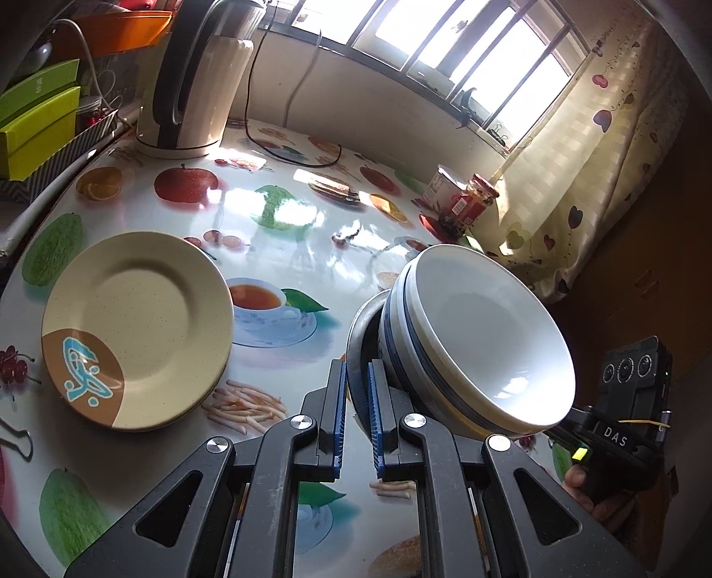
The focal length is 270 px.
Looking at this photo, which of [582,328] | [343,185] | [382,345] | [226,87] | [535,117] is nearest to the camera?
[382,345]

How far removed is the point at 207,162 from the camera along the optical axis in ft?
0.98

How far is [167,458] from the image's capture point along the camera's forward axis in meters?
0.12

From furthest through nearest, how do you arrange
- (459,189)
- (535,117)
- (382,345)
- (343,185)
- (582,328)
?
1. (582,328)
2. (535,117)
3. (459,189)
4. (343,185)
5. (382,345)

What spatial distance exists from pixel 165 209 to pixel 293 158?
255 mm

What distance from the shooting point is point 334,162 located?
0.47 meters

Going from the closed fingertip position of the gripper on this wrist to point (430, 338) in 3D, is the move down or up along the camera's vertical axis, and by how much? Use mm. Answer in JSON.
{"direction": "up", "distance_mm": 21}

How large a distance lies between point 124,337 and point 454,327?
0.682 feet

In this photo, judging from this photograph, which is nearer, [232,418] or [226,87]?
[232,418]

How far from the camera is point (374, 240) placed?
0.37 meters

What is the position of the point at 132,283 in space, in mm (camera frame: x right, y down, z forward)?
(-161, -11, 151)

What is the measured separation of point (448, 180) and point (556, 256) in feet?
1.51

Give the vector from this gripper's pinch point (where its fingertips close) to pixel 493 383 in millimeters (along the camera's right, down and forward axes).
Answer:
(82, 16, 11)

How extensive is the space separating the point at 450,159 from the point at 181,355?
0.74 meters

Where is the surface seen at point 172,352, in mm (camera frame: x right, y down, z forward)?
(-115, 34, 143)

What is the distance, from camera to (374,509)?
161mm

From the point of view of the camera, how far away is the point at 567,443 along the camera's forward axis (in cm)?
16.3

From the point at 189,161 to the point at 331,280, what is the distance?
0.26 meters

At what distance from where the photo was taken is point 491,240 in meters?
0.66

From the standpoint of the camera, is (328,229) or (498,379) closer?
(498,379)

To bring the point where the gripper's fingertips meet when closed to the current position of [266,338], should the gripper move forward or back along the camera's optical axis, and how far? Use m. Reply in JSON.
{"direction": "forward", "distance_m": 0.078}

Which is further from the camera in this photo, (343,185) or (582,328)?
(582,328)

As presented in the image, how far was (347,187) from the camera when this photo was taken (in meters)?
0.43

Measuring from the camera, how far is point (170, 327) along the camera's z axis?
0.15 m

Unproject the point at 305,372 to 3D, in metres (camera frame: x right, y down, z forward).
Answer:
(-0.039, 0.058, 0.208)

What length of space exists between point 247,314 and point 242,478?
0.17 m

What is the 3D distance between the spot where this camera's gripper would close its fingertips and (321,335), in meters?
0.11
